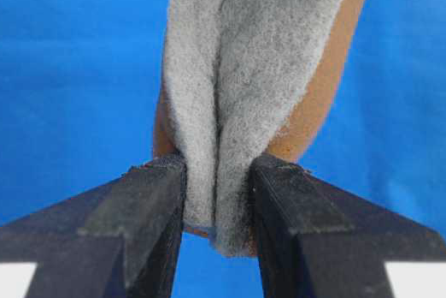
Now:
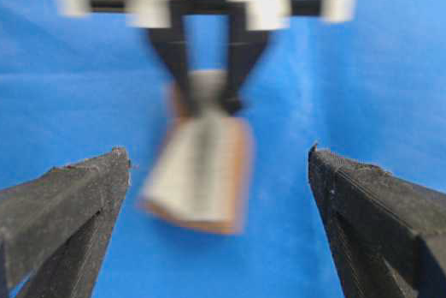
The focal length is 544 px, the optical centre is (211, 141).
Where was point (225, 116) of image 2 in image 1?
moved
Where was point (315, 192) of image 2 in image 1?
on the gripper
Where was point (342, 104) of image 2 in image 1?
[384, 86]
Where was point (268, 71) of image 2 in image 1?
hidden
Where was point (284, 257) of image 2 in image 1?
hidden
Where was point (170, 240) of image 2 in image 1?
hidden
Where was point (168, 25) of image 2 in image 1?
moved
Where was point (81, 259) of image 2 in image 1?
on the gripper
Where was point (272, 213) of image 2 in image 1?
hidden
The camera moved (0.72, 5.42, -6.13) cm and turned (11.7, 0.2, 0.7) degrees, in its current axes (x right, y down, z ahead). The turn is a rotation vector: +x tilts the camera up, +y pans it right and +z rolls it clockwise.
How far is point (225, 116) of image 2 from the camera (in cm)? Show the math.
Match in image 1: it moved, so can't triangulate
Estimated depth ≈ 28.0 cm
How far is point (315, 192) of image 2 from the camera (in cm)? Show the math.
Match in image 1: it moves with the camera, so can't triangulate
Estimated depth ≈ 16.0 cm
